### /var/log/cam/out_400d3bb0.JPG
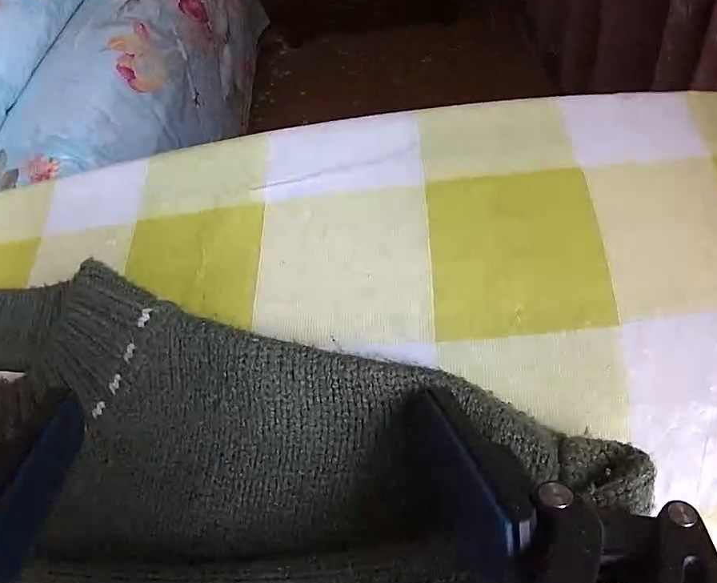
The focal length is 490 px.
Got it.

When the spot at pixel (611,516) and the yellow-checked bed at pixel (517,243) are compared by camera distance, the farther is the yellow-checked bed at pixel (517,243).
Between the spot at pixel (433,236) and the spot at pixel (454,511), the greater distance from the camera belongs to the spot at pixel (433,236).
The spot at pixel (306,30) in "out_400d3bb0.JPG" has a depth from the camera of 1.162 metres.
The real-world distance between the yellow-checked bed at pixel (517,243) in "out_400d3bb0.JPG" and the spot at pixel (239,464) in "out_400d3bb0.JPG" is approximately 0.100 metres.
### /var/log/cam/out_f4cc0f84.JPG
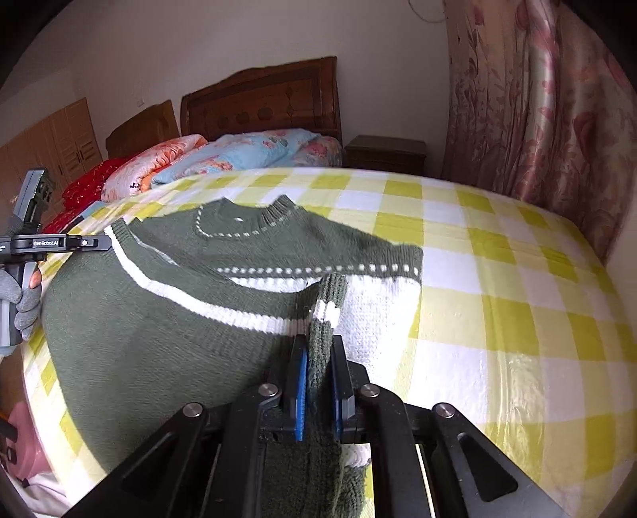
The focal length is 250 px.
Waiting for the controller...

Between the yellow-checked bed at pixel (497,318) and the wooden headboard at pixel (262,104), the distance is 1.914 metres.
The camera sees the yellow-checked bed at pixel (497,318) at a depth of 0.159 metres.
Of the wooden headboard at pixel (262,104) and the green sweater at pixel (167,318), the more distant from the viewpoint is the wooden headboard.
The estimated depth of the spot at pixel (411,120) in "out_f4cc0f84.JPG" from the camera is 1.286 metres.
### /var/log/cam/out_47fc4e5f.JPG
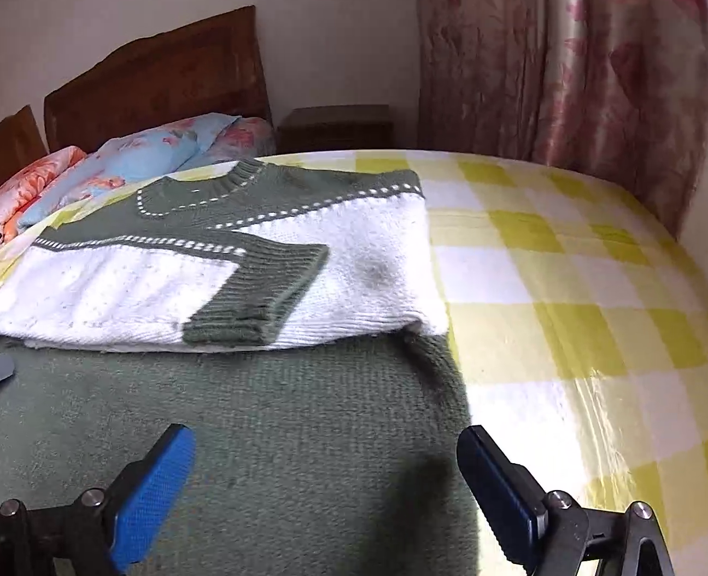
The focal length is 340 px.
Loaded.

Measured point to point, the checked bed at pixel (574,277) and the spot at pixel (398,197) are 0.142 metres apart.
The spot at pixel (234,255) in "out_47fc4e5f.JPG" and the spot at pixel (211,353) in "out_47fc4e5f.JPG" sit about 0.063 metres from each other.
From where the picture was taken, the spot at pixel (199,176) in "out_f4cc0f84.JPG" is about 0.497 metres away.
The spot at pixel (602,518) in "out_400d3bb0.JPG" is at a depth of 0.077 metres.
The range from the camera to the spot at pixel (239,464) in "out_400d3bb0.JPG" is 0.118 metres.
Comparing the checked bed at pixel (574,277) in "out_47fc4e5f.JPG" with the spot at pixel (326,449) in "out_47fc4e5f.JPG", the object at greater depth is the checked bed at pixel (574,277) in "out_47fc4e5f.JPG".
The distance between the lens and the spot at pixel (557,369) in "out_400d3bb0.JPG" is 0.127 metres.
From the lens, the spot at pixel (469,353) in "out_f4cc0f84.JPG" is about 0.144 metres away.
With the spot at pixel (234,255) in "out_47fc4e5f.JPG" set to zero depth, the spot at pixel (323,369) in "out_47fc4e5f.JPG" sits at -0.043 metres.
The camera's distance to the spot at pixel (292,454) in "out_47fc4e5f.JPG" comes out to 0.120 metres.
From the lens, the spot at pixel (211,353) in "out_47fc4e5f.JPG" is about 0.158 metres away.
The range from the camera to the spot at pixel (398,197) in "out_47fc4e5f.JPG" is 0.236 metres.
